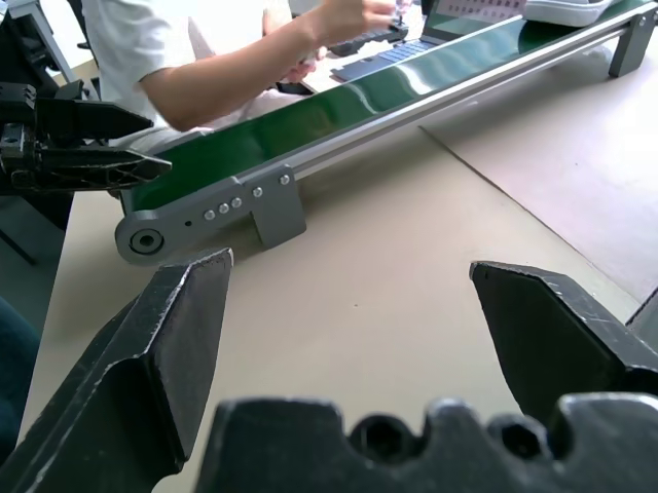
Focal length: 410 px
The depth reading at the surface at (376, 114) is 35.0 centimeters.
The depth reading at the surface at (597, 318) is 6.7 centimeters.
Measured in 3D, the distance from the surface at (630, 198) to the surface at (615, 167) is 4.5 centimeters.
